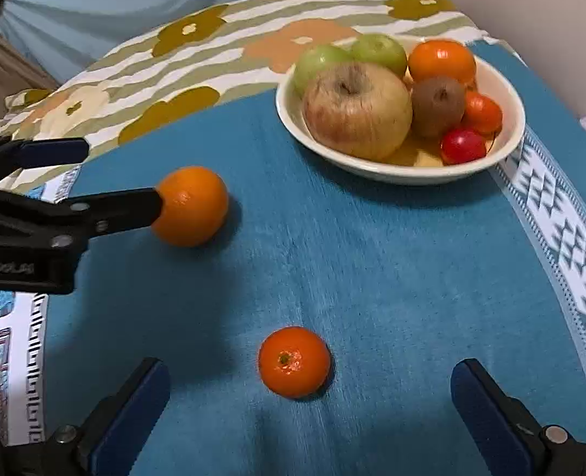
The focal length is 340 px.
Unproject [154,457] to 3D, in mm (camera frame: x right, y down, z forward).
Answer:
(-88, 132, 159)

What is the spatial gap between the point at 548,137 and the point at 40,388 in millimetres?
488

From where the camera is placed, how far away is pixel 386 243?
0.669 ft

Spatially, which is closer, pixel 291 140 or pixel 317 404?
pixel 317 404

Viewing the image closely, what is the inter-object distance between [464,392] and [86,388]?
0.785 feet

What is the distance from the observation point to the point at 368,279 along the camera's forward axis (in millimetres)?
194

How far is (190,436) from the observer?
0.16 metres

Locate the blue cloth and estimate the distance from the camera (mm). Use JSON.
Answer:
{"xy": [390, 277], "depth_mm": 192}

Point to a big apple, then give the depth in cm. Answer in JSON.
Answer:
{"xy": [357, 112], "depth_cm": 18.5}

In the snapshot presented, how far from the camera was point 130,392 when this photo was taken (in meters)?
0.08

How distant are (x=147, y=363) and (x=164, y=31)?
1224 millimetres

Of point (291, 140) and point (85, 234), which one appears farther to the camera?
point (291, 140)

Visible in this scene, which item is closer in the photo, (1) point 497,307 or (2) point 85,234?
(2) point 85,234

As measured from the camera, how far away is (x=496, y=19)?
2.408 ft

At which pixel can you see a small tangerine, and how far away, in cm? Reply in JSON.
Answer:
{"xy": [294, 362], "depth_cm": 14.8}

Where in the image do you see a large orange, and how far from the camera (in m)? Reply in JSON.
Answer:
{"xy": [191, 205], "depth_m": 0.201}

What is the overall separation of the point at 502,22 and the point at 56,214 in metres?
1.16

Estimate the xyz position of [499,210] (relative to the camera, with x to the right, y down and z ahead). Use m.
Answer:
(0.142, -0.022, 0.199)

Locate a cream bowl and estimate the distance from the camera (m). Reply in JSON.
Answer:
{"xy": [506, 139], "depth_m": 0.196}

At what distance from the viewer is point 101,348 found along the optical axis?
0.21 meters

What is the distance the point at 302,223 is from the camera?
22.4cm

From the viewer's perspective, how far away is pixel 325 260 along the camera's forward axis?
20.6 cm
